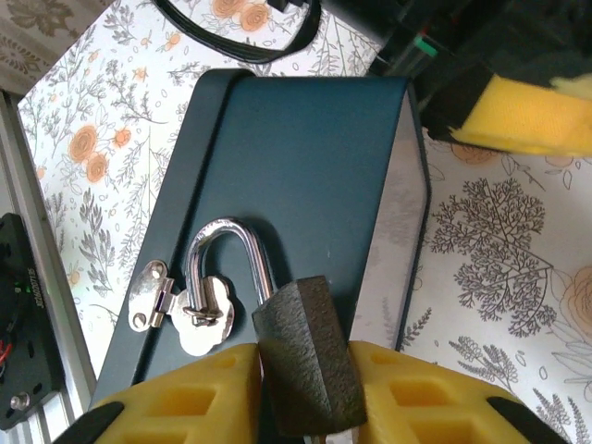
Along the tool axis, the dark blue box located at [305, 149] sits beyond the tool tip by 0.038 metres.
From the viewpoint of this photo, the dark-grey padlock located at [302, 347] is 0.072 metres away.
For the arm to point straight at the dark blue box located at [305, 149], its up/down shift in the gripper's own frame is 0.045 metres up.
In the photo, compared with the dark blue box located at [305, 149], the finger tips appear lower.
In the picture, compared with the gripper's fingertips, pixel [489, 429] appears lower.
